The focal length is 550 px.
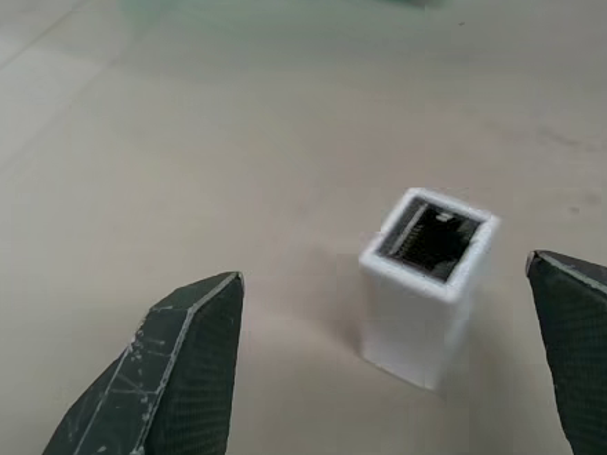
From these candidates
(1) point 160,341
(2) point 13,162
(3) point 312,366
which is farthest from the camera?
(2) point 13,162

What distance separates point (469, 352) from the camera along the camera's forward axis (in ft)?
0.379

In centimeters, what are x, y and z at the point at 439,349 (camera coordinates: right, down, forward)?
(2.6, 2.3, 10.0)

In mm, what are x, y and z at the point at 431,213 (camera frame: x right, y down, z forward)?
(24, -3, 103)

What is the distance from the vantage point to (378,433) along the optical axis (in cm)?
10.6

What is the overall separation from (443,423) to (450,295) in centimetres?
3.2

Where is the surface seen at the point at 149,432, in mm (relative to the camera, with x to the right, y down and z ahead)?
(-17, 22, 59)

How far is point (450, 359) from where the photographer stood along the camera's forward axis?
4.41 inches

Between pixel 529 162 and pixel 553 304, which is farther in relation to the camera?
pixel 529 162

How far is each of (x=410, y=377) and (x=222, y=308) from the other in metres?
0.047

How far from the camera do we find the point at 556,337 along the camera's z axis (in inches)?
3.39

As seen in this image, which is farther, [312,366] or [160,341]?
[312,366]

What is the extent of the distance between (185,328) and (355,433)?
5.1 centimetres

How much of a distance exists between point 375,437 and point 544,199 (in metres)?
0.080

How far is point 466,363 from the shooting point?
0.114m

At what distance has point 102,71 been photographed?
0.696 ft

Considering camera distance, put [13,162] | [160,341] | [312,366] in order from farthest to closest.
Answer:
[13,162], [312,366], [160,341]

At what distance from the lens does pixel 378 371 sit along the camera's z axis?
0.116 metres

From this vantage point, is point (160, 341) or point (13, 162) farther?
point (13, 162)

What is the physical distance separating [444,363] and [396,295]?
0.066ft

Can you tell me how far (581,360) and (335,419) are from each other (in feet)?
0.168

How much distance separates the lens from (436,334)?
0.323 feet

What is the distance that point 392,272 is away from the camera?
0.096 meters
